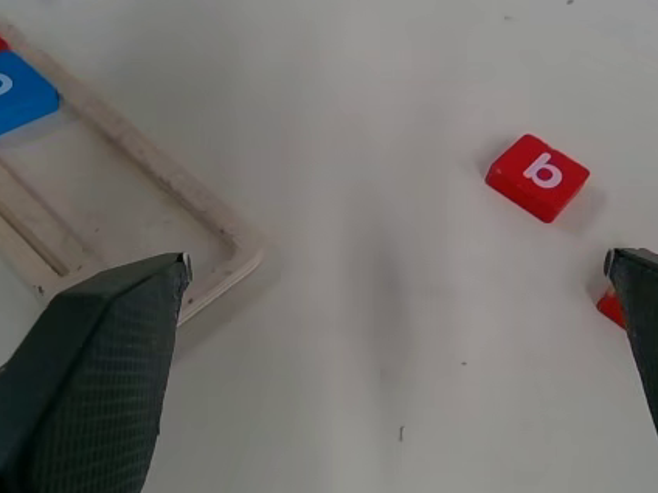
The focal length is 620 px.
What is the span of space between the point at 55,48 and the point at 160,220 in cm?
11.2

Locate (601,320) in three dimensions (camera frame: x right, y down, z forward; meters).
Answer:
(0.092, 0.025, 0.202)

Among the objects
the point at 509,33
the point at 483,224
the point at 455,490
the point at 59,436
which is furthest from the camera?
the point at 509,33

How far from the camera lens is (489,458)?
0.167 meters

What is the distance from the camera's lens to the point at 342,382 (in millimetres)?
180

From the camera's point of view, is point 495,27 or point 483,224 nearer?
point 483,224

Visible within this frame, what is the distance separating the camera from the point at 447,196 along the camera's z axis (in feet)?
0.763

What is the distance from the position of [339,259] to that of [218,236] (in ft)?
0.139

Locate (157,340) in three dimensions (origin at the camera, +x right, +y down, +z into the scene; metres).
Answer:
(-0.025, 0.014, 0.092)

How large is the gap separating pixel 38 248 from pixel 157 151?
5.5 cm

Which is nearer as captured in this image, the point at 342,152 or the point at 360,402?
the point at 360,402

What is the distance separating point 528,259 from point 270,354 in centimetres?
9.7

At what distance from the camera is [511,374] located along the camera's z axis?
0.184 meters

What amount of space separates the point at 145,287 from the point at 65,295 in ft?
0.038

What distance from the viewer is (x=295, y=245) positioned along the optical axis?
212 millimetres

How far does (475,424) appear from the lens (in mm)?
173

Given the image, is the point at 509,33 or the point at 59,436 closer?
the point at 59,436

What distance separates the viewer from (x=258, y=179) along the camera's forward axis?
232 millimetres

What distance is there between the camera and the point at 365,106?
10.50 inches

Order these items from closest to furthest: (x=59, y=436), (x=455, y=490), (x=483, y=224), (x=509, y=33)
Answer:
(x=59, y=436) → (x=455, y=490) → (x=483, y=224) → (x=509, y=33)

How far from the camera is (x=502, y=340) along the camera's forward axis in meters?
0.192

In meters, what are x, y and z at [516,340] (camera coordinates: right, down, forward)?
(0.060, 0.030, 0.193)

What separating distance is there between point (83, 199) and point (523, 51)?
222mm
